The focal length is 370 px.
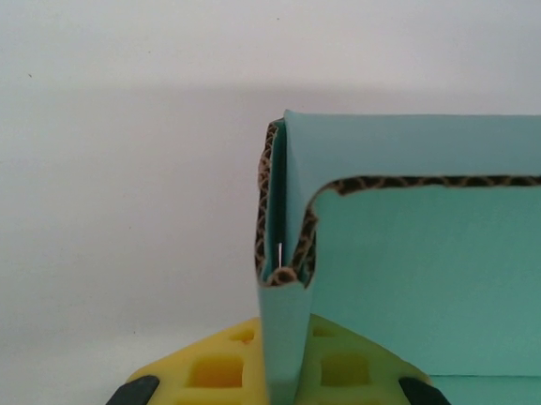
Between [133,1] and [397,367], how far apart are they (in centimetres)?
32.1

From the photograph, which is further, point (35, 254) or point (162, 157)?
point (162, 157)

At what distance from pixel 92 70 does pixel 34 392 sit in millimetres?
197

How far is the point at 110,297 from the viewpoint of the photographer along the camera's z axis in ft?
0.639

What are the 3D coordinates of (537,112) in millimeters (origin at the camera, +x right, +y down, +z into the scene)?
(262, -89, 352)

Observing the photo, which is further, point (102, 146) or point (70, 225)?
point (102, 146)

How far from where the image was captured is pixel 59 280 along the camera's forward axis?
0.632 ft

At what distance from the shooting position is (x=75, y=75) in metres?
0.248

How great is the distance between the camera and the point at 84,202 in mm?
213

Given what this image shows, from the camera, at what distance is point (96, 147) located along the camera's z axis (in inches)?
9.02

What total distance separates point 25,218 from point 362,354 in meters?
0.201

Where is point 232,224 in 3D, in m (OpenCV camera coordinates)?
(-0.023, 0.014, 0.229)

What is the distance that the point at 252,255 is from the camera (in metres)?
0.222

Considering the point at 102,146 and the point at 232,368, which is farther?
the point at 102,146

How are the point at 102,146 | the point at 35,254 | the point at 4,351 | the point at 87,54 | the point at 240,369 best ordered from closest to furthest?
the point at 240,369 < the point at 4,351 < the point at 35,254 < the point at 102,146 < the point at 87,54

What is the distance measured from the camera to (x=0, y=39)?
0.808 feet

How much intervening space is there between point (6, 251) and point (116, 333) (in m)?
0.072

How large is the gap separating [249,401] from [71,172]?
204 millimetres

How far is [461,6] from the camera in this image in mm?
402

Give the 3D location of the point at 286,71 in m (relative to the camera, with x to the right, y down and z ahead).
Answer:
(0.013, -0.105, 0.295)

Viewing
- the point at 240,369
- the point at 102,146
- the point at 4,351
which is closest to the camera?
the point at 240,369

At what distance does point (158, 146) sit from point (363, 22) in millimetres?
237

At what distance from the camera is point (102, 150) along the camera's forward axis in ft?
0.753
